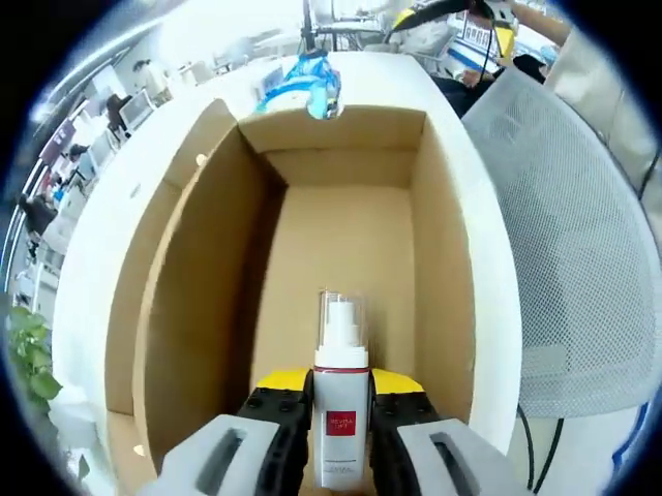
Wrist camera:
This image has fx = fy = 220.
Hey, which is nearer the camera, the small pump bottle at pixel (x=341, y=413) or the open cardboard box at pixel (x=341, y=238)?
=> the small pump bottle
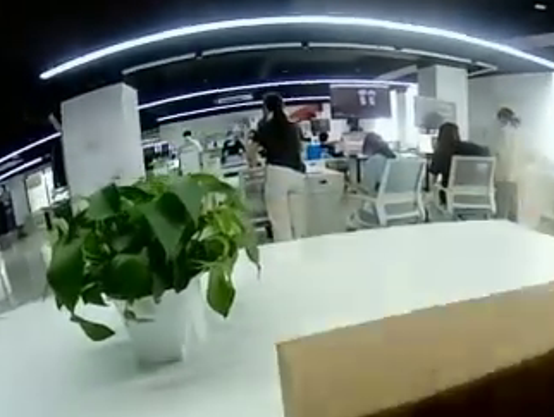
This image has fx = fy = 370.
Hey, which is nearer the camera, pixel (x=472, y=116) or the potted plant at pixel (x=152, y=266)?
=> the potted plant at pixel (x=152, y=266)
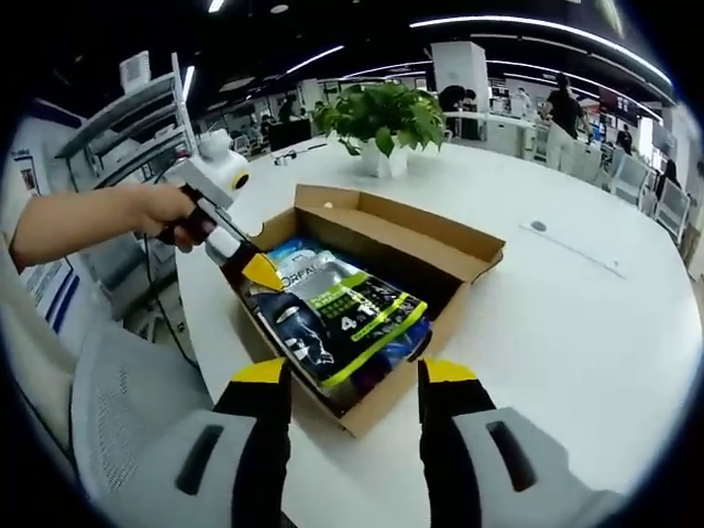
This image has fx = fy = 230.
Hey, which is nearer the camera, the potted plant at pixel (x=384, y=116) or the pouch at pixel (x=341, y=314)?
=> the pouch
